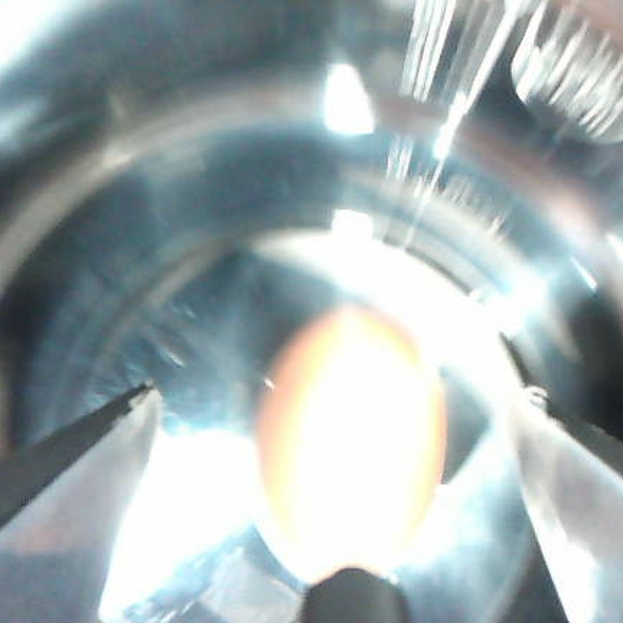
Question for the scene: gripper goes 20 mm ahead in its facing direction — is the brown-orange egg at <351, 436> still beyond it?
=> yes
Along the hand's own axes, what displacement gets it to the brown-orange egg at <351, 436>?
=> 2 mm right, 37 mm down, 39 mm forward
